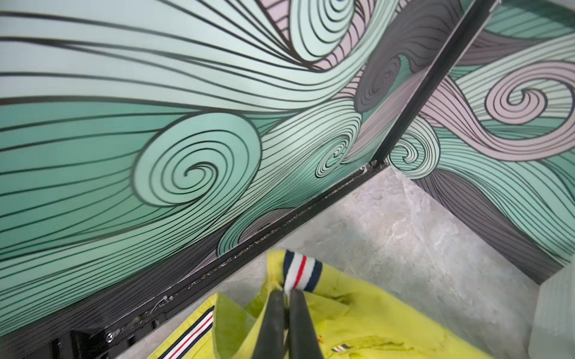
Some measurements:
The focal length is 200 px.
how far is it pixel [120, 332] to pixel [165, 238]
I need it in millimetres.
142mm
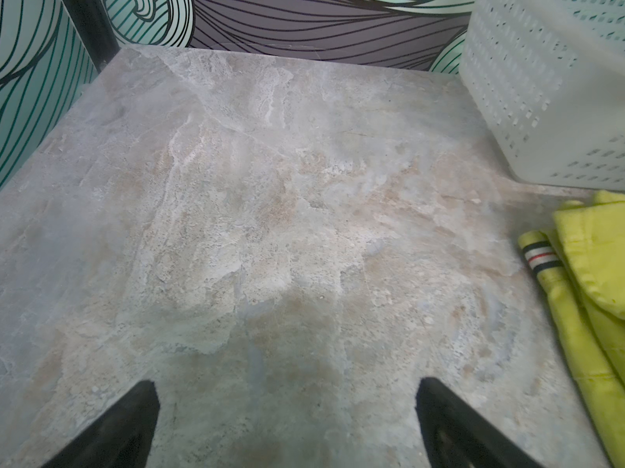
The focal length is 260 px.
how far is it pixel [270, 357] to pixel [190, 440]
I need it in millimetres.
53mm
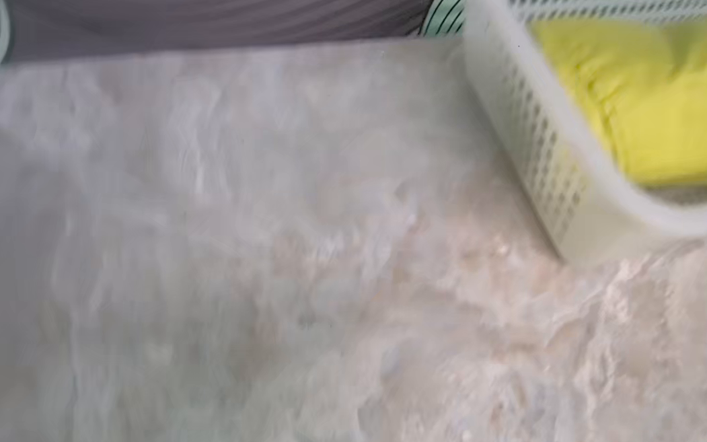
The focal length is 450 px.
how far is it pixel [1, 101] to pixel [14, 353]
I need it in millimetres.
189mm
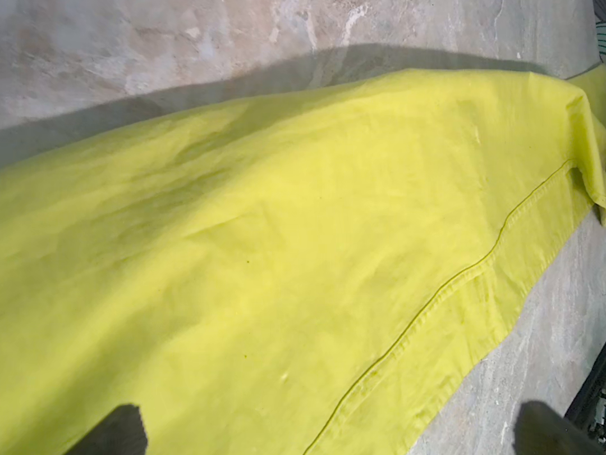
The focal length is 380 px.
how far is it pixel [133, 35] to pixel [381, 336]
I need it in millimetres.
242mm
